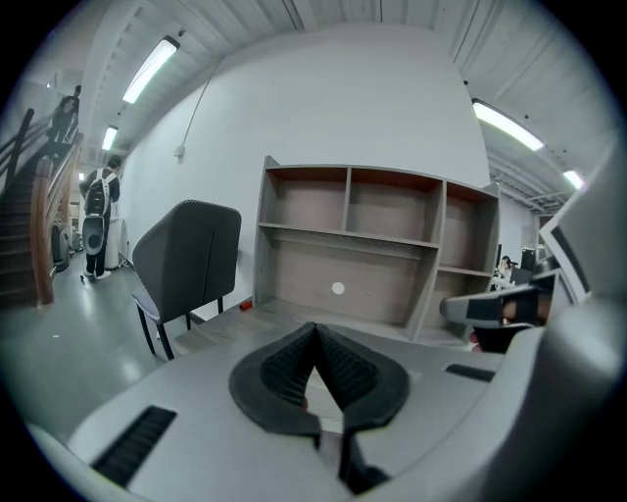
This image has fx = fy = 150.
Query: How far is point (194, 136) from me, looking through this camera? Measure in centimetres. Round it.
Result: 80 centimetres
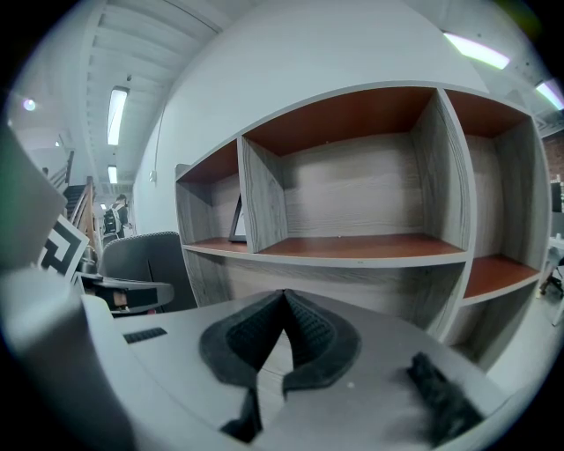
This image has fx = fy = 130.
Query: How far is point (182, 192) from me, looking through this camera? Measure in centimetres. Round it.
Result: 36 centimetres
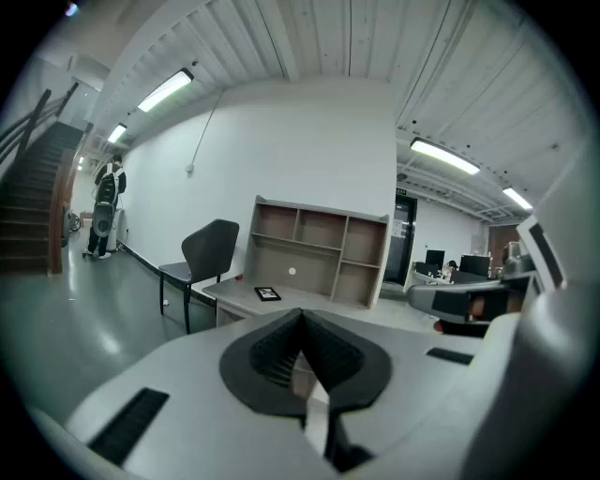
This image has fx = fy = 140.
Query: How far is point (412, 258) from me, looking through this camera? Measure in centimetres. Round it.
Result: 311 centimetres
